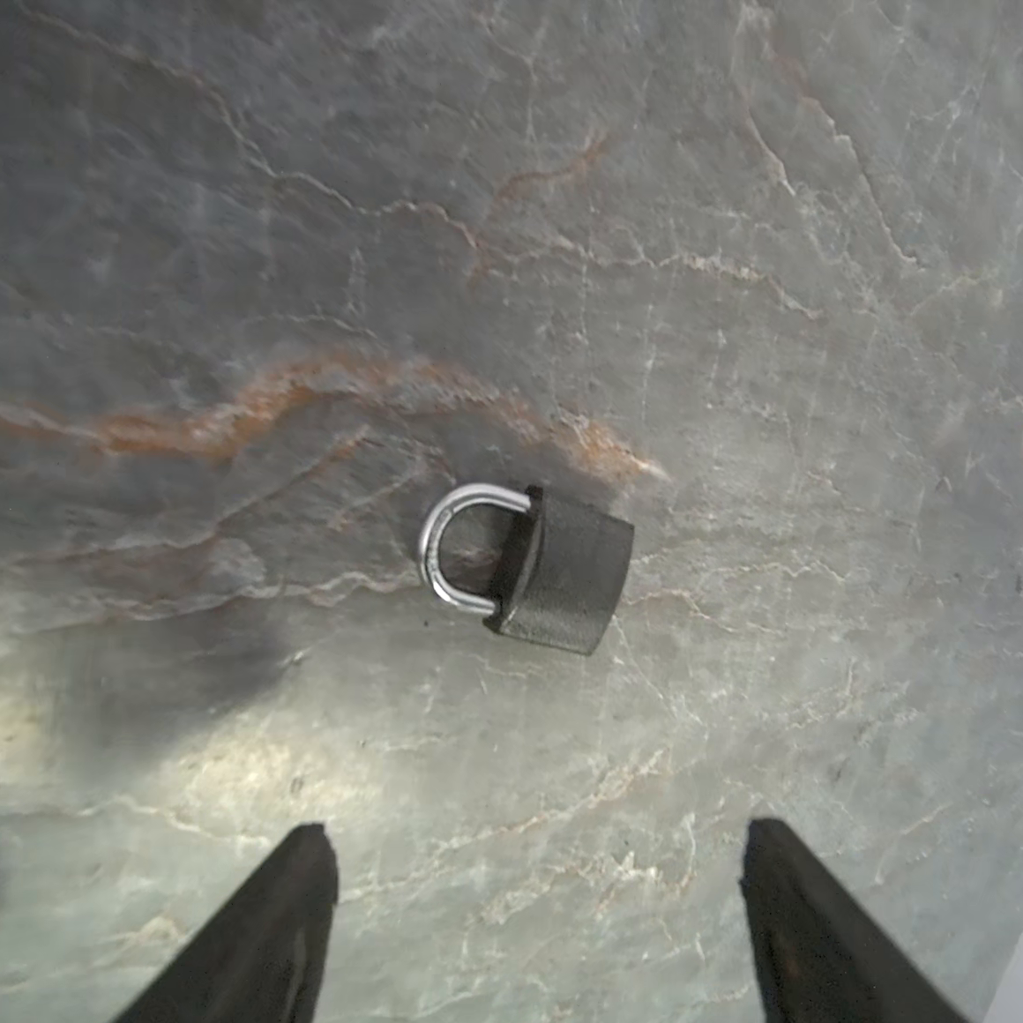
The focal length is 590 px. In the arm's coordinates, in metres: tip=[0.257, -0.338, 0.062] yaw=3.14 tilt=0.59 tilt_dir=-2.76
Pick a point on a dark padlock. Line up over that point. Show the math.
Dark padlock: at (560, 575)
Spot straight below the gripper: (408, 714)
Gap right in the image ~ 0.031 m
Gap up in the image ~ 0.030 m
Image right, in the arm's axes = (cos(yaw), sin(yaw)) = (cos(3.14), sin(3.14)) = (-1.000, 0.002)
Image up, in the arm's axes = (-sin(yaw), cos(yaw)) = (-0.002, -1.000)
Move = gap right * image right + gap up * image up = 0.031 * (-1.000, 0.002) + 0.030 * (-0.002, -1.000) = (-0.031, -0.030) m
Goal = tip + move = (0.257, -0.338) + (-0.031, -0.030) = (0.226, -0.368) m
Length of the move = sqrt((-0.031)**2 + (-0.030)**2) = 0.043 m
Already lined up (within 0.02 m)? 0.043 >= 0.02, so no
